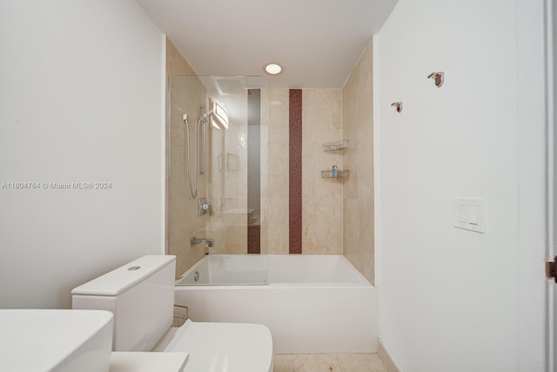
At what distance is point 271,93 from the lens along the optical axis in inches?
108

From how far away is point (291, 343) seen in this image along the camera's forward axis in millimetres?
1717

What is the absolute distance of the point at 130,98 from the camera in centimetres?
139

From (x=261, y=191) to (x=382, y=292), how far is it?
117cm

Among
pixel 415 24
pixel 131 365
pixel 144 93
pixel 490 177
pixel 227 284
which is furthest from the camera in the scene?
pixel 227 284

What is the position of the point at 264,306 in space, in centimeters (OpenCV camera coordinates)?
(-10, 87, 172)

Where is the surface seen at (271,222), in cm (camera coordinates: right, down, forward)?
(-8, 42, 273)

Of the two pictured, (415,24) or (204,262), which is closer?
(415,24)

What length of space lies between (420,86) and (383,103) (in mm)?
477

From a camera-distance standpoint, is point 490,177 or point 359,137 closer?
point 490,177

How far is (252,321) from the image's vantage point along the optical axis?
1.70 metres

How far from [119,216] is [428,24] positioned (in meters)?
1.85

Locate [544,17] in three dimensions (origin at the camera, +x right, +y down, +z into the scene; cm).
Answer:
(75, -47, 67)

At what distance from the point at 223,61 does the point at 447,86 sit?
5.91 feet

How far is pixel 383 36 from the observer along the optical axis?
5.50 ft

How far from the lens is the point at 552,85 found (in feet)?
2.16

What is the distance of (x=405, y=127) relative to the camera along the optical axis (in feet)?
4.54

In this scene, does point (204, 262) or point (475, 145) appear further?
point (204, 262)

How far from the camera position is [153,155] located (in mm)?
1666

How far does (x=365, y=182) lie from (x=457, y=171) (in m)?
1.00

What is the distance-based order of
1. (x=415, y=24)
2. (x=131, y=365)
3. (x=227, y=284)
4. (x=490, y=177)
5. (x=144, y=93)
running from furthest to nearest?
(x=227, y=284)
(x=144, y=93)
(x=415, y=24)
(x=490, y=177)
(x=131, y=365)

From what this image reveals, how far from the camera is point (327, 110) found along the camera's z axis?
2736 millimetres

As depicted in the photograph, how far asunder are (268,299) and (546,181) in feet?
5.17
